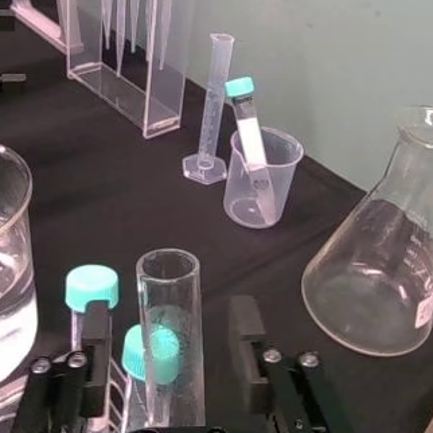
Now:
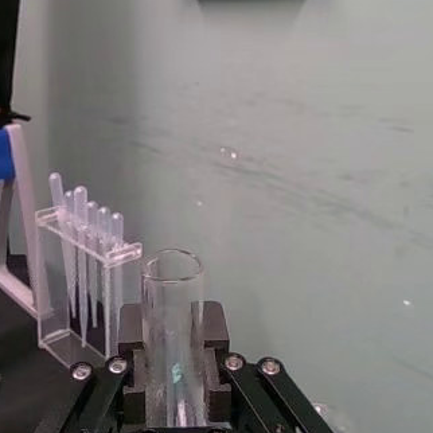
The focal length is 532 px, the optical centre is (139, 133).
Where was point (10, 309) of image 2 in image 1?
[34, 42]
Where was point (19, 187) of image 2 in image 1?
out of view
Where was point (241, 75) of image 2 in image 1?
out of view
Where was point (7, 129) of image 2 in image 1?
out of view
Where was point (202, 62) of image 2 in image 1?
out of view
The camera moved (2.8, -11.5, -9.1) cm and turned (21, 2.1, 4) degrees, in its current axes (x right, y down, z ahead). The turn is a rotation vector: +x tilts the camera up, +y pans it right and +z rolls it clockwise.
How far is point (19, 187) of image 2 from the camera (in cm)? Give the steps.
Match in image 1: out of view, so can't triangulate
Depth ≈ 76.5 cm
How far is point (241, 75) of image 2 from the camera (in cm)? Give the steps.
Match in image 1: out of view, so can't triangulate
Depth ≈ 89.5 cm
